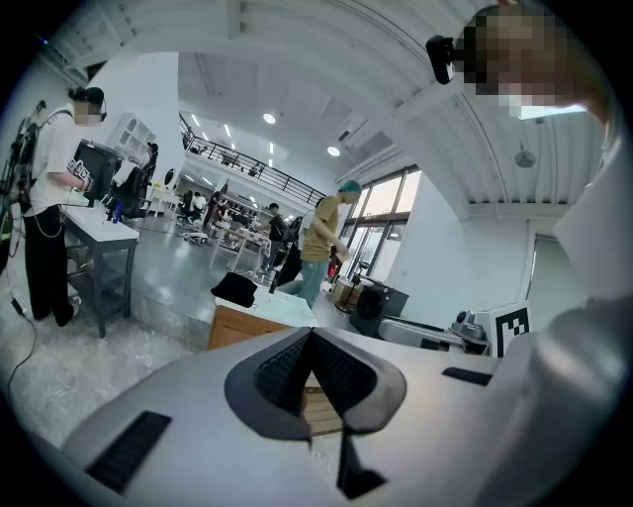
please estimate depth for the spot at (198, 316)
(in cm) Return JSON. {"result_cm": 105.6}
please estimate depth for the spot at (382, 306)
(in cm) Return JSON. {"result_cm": 206.1}
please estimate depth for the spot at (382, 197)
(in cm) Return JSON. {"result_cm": 473.2}
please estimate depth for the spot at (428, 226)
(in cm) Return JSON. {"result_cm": 253.4}
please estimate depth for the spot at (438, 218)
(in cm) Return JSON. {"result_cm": 237.2}
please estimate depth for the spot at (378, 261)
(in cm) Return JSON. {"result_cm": 393.5}
